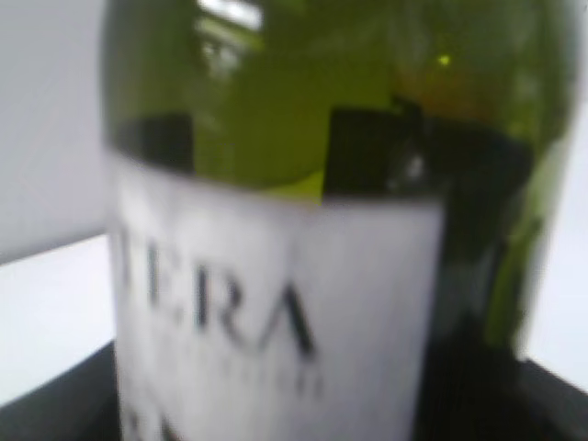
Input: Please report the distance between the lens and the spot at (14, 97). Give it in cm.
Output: 26.2
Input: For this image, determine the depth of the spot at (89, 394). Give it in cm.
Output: 7.3
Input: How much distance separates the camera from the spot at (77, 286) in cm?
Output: 25.6
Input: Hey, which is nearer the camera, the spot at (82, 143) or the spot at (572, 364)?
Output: spot at (572, 364)
